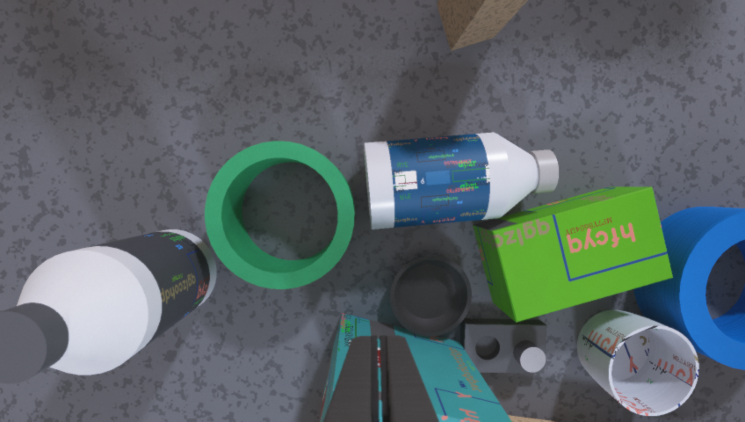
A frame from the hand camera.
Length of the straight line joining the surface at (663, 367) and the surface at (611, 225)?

~5.2 in

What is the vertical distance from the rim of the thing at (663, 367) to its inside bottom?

~1.7 in

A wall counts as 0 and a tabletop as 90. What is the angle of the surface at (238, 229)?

~0°

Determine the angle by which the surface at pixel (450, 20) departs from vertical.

~0°

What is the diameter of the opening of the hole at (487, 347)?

~0.8 in

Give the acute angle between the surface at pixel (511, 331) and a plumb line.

~90°

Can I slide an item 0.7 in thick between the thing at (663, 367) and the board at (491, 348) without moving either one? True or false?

true

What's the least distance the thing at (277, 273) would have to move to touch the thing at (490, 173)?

~0.4 in

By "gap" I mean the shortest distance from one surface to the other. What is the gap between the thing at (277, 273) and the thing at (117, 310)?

~0.8 in

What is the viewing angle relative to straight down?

~4°

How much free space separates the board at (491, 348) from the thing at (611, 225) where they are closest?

~0.5 in

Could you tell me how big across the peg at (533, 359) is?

~0.8 in

